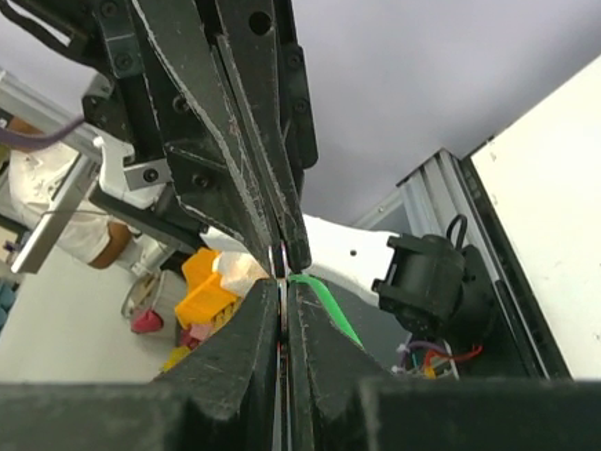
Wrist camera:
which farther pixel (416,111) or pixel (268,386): pixel (416,111)
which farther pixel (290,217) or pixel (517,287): pixel (517,287)
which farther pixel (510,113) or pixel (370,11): pixel (510,113)
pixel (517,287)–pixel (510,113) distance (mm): 282
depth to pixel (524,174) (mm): 663
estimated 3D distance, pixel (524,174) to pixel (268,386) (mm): 640
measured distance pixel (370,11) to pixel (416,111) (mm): 160
